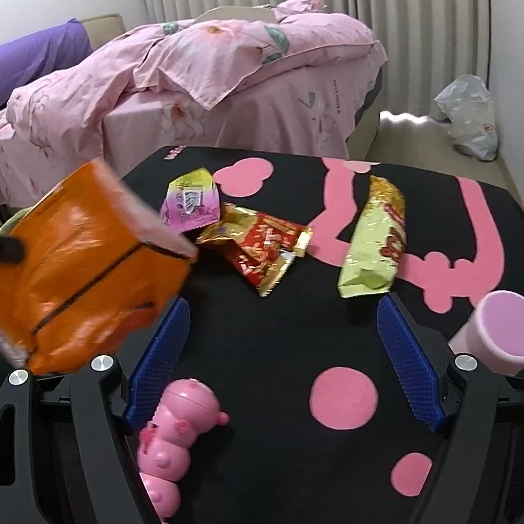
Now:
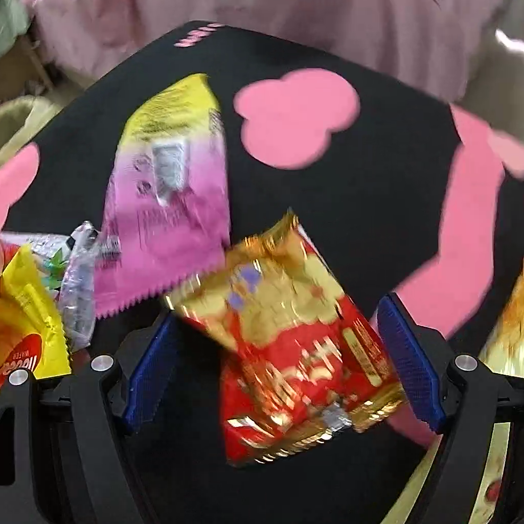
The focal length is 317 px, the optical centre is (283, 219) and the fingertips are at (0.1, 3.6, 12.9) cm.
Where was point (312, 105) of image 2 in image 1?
[250, 172]
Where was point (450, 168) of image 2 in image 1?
[323, 180]
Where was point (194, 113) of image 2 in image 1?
[204, 181]
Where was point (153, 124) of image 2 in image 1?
[184, 184]
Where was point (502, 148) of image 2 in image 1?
[352, 165]
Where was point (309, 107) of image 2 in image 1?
[249, 173]
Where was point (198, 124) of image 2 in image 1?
[206, 185]
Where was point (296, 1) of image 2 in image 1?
[228, 125]
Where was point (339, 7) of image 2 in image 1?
[252, 124]
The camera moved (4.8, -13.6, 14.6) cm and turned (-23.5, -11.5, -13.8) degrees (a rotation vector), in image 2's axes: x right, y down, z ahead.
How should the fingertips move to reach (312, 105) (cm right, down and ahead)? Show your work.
Match in image 1: (250, 172)
Lens distortion: too large to triangulate
Estimated depth ≈ 18.8 cm
Right of the camera ≈ 1.8 cm
Down from the camera ≈ -7.1 cm
From the fingertips = (right, down, depth) − fingertips = (1.8, -7.1, 18.8) − (0.1, 3.6, 12.9) = (1.7, -10.7, 5.9) cm
Is that point where the fingertips would close? no
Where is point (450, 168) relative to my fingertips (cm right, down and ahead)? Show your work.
Match in image 1: (323, 180)
Lens distortion: significant, but it mostly cancels in the depth
Without the rotation = (323, 180) rotated by (23.5, 11.5, 13.8) degrees = (430, 49)
Parallax in y = 49 − 168 = -119 px
Pixels from centre = 49 − 219 = -170 px
Depth = (focal length × move down − pixels from centre × move ahead) ÷ parallax = (317 × (-13.6) − (-170) × 14.6) ÷ (-119) = (-4311.2 − (-2482)) ÷ (-119) = -1829.2 ÷ (-119) = 15.4 cm
Right of the camera ≈ 9.1 cm
Down from the camera ≈ -2.7 cm
From the fingertips = (right, down, depth) − fingertips = (9.1, -2.7, 15.4) − (0.1, 3.6, 12.9) = (9.0, -6.3, 2.5) cm
Is that point where the fingertips would close? no
